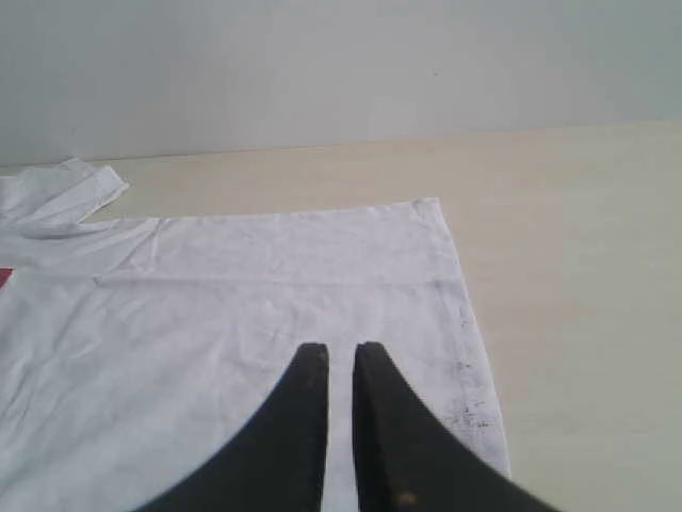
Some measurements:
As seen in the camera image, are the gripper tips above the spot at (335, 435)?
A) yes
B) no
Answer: A
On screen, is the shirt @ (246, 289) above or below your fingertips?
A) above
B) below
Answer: A
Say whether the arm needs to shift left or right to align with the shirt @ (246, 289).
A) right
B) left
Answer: B
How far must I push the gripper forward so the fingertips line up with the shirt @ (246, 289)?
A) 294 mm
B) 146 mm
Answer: A
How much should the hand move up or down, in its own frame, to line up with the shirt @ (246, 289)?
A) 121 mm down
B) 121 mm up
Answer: A
